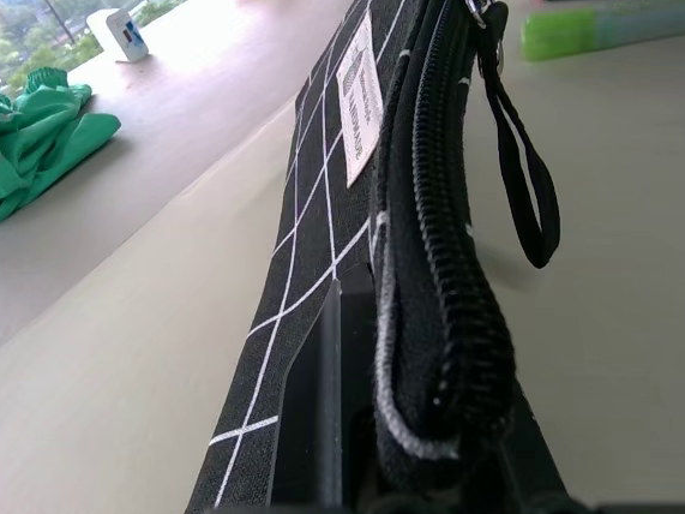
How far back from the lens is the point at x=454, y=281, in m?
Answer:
The z-distance from the camera to the point at x=454, y=281 is 0.062 m.
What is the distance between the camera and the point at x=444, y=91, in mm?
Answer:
The point at x=444, y=91 has a depth from the camera of 80 mm.
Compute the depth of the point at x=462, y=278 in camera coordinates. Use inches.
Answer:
The depth of the point at x=462, y=278 is 2.5 in.
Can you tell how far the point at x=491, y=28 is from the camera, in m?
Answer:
The distance from the camera to the point at x=491, y=28 is 0.092 m.
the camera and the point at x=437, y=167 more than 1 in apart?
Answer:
yep
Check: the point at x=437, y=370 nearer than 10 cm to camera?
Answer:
yep
